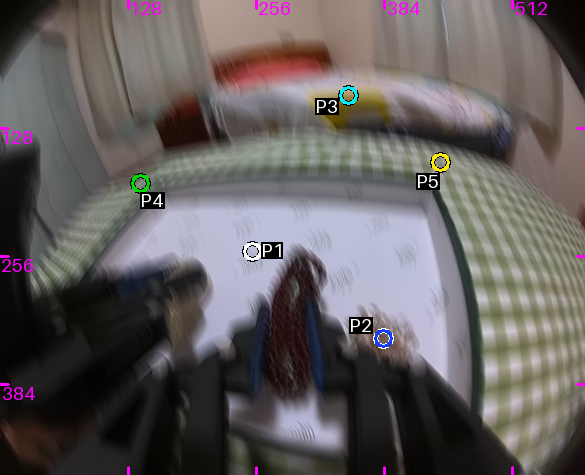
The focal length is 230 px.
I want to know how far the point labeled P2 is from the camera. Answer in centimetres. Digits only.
10.5
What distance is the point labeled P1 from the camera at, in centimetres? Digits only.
19.1
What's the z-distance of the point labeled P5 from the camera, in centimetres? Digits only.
30.6
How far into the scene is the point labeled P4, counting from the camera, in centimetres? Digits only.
38.9
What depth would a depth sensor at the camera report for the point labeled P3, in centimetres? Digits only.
41.2
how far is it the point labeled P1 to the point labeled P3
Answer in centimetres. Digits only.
45.6
